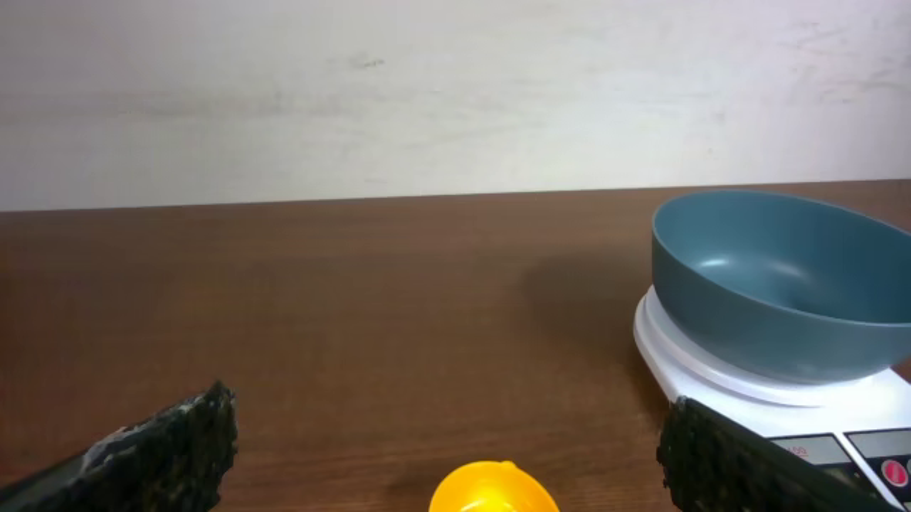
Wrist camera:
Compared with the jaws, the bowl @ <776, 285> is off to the right.
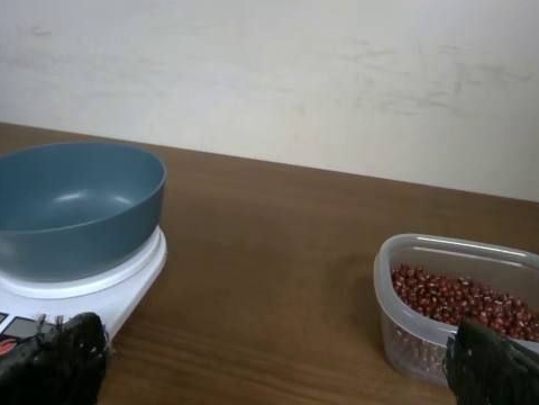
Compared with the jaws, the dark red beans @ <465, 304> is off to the right.
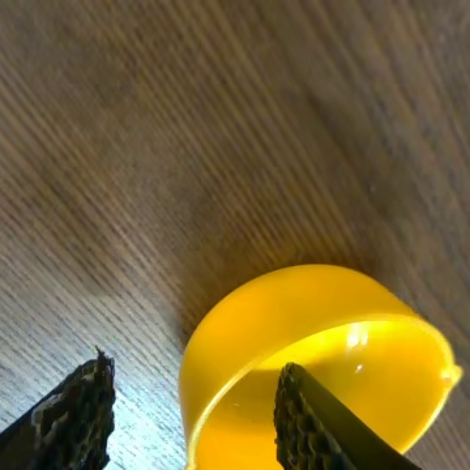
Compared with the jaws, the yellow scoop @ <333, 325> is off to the right.
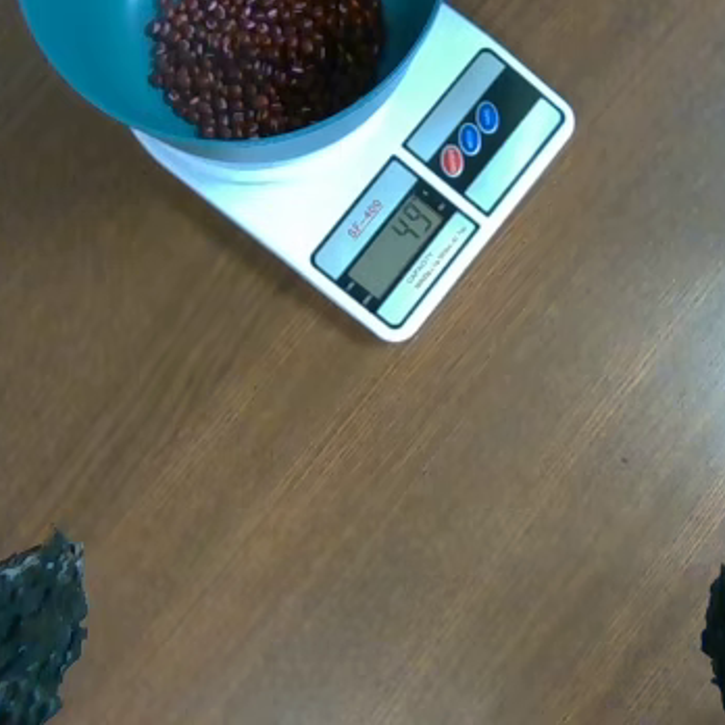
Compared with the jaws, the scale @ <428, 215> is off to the right.
